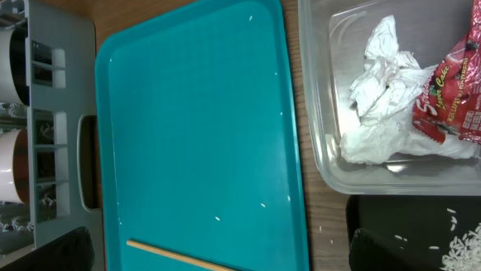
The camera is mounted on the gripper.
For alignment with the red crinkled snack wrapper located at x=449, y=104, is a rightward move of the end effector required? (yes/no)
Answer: yes
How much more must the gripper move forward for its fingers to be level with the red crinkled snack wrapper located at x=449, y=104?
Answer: approximately 12.4 cm
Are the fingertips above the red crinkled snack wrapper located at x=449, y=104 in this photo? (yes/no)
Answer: no
